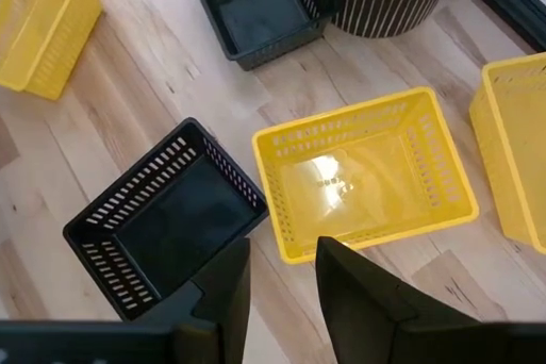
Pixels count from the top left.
> With 4.2 inches more along my pointing direction, would I still be short of the yellow basket at [365, 175]?
a: No b: Yes
b
> How far laterally do the gripper fingers have to travel to be aligned with the yellow basket at [365, 175]?
a: left by 3.8 inches b: right by 3.8 inches
b
